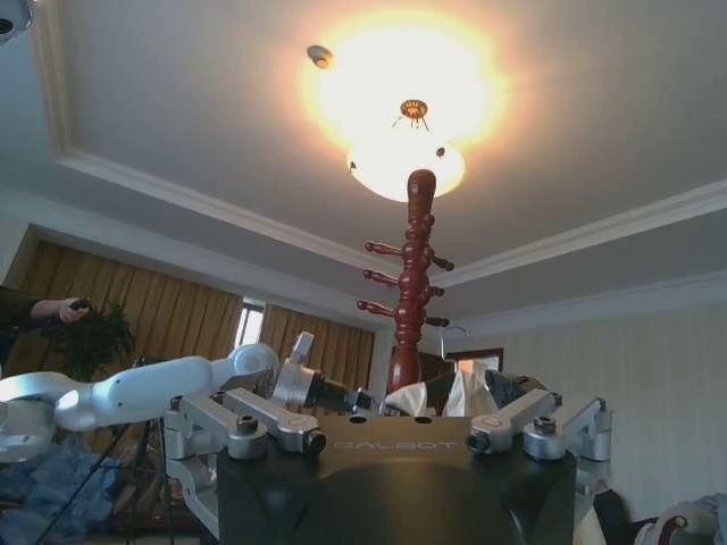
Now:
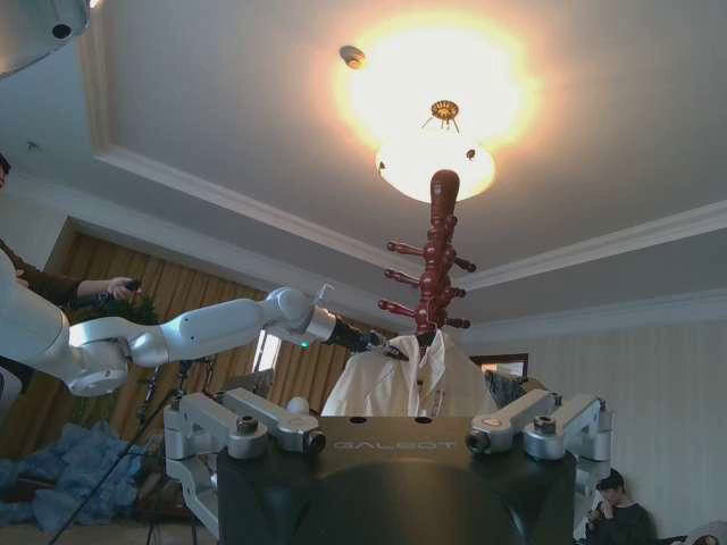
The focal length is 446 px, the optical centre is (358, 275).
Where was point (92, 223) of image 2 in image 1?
[56, 230]
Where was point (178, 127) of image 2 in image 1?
[144, 130]
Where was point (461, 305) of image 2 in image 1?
[440, 304]
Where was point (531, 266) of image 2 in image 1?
[503, 261]
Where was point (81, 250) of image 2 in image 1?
[45, 258]
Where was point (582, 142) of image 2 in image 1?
[549, 139]
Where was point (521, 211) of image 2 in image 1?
[493, 208]
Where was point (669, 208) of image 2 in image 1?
[634, 202]
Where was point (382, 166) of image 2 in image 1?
[353, 166]
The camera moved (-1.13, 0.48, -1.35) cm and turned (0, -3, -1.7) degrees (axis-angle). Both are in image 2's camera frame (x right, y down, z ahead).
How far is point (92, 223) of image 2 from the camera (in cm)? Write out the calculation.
Match in image 1: (56, 230)
Lens distortion: small
Without the rotation = (56, 230) rotated by (0, 3, 1.7) degrees = (90, 223)
Disparity in x = 90 - 92 = -2 px, too small to triangulate
Depth by eye ~ 411.2 cm
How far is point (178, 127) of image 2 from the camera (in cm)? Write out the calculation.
Match in image 1: (144, 130)
Lens distortion: small
Without the rotation = (144, 130) rotated by (0, 3, 1.7) degrees = (176, 128)
Disparity in x = 176 - 178 = -2 px, too small to triangulate
Depth by eye ~ 306.4 cm
